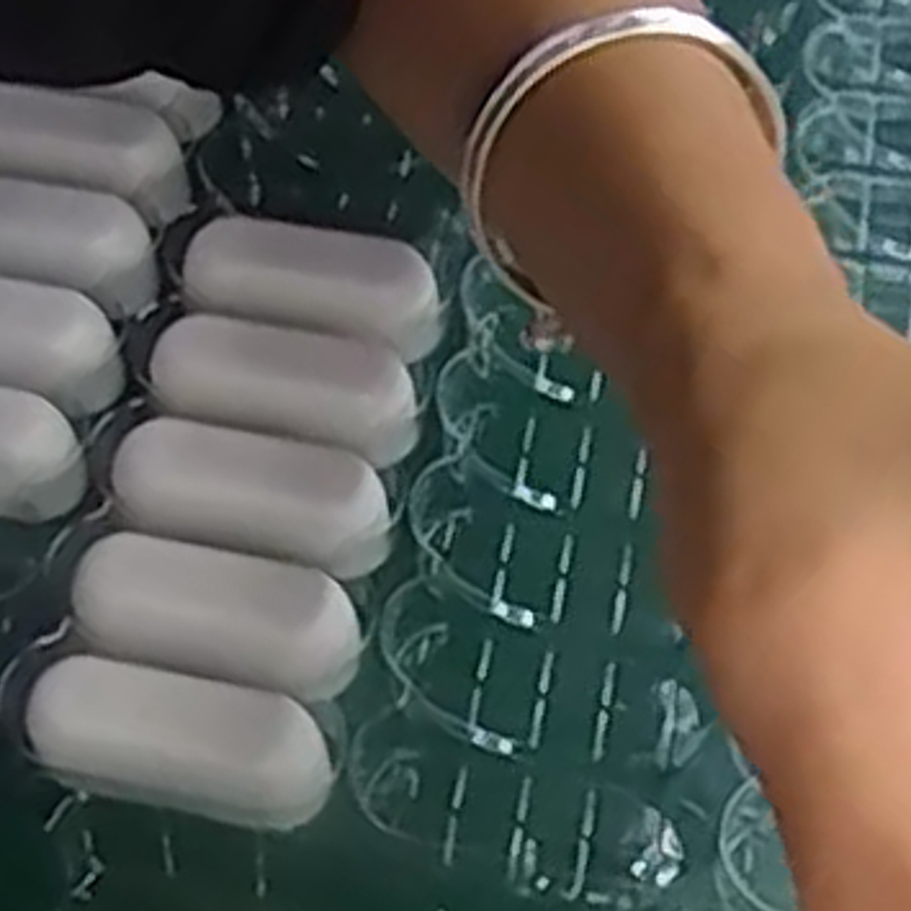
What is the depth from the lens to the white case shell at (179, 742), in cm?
33.5
